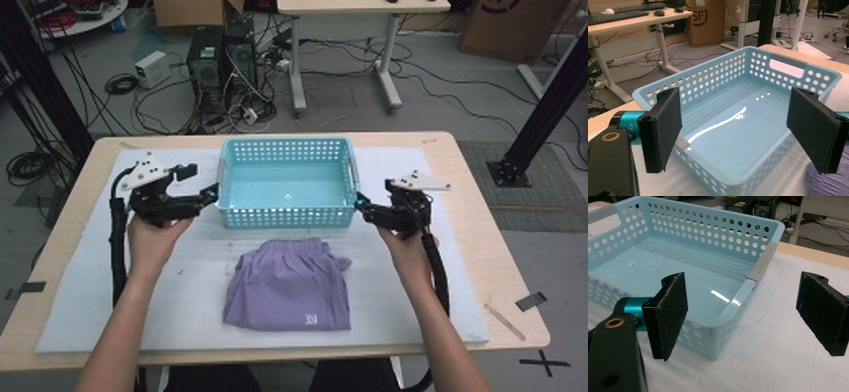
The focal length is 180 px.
Is the basket @ <678, 229> more than 0.16 m from where the picture was taken? True or false? true
Need to know the nearer one: the mat @ <751, 331> or pixel <630, 229>. mat @ <751, 331>
Depth check: which is nearer the camera, pixel <753, 286> or pixel <607, 207>? pixel <753, 286>
By how much does the camera's distance to pixel <679, 240> exceed its distance to pixel <779, 373>, in m? 0.190
